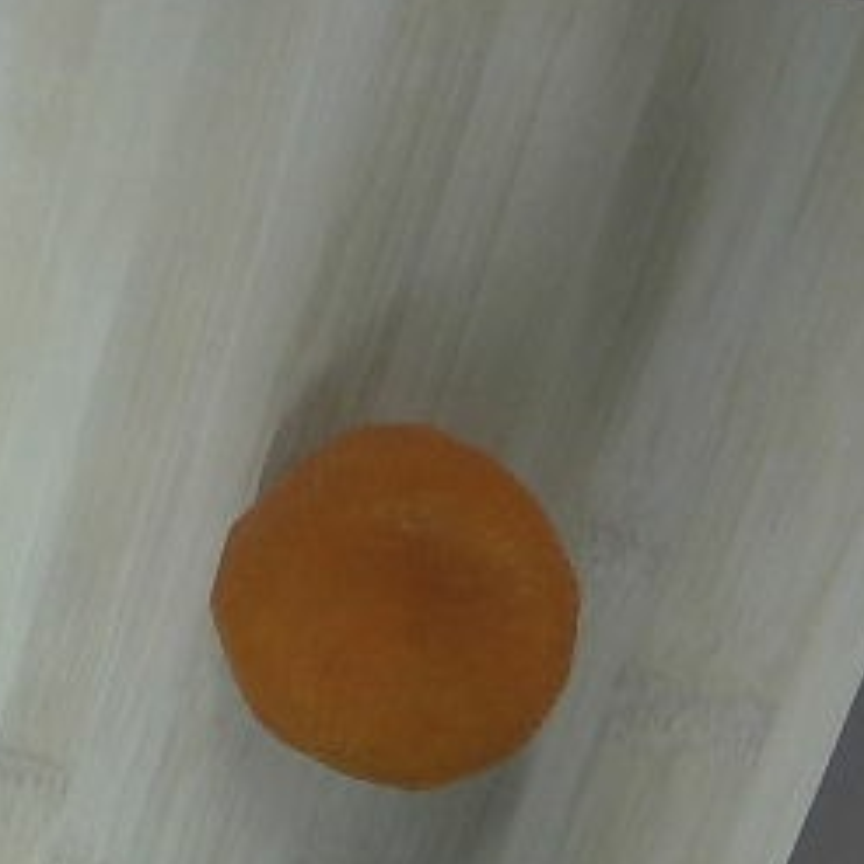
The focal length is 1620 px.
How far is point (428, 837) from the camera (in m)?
0.38
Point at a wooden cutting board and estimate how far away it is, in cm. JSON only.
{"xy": [295, 148], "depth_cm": 34.4}
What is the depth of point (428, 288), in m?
0.35
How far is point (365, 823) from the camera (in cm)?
38.3
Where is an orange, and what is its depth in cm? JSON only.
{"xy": [397, 585], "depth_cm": 29.9}
